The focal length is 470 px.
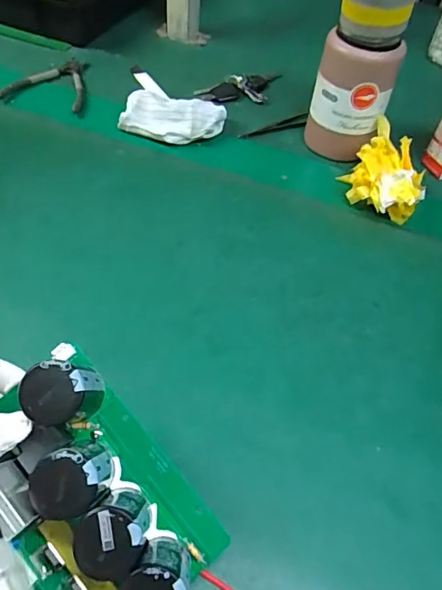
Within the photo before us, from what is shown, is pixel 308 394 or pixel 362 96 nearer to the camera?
pixel 308 394

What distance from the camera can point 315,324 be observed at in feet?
1.45

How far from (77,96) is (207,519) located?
0.55m

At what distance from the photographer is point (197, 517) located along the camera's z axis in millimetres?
289

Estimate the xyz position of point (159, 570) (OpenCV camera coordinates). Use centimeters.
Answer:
(-3.1, 13.6, 23.5)

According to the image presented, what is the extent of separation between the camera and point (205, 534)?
28.7 cm

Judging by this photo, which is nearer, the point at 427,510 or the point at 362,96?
the point at 427,510

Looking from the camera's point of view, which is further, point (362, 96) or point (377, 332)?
point (362, 96)

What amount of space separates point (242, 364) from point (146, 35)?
0.62 meters

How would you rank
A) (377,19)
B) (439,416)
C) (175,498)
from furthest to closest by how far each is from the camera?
(377,19) > (439,416) > (175,498)

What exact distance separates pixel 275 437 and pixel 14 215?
34.4 cm

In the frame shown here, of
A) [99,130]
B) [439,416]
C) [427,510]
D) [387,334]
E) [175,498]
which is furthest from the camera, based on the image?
[99,130]

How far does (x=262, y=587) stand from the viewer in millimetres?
304

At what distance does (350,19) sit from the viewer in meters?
0.50

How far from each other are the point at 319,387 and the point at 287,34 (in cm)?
66.3

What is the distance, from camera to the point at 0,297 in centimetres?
43.1

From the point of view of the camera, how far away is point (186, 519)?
0.949 ft

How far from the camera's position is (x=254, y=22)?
0.85 metres

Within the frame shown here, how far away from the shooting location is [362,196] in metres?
0.53

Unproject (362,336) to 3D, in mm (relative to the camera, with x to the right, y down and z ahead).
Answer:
(131, 38, 436)

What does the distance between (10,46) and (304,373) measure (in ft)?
2.16

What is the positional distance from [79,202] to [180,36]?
40.9 cm

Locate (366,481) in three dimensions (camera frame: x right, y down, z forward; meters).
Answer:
(0.108, 0.138, 0.352)
